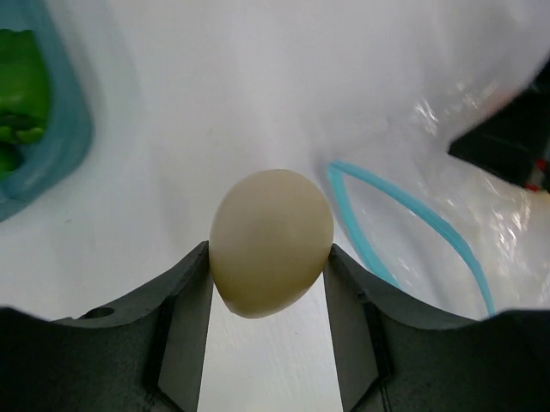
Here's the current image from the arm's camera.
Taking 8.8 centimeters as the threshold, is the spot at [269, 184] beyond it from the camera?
yes

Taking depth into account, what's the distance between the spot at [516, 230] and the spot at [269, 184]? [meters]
Roughly 0.274 meters.

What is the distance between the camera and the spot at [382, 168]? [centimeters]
Depth: 31.6 centimeters.

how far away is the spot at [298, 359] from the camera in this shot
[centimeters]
Looks like 30.6 centimeters.

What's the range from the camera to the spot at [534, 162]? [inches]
It's about 8.3 inches away.

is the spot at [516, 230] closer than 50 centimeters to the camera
yes

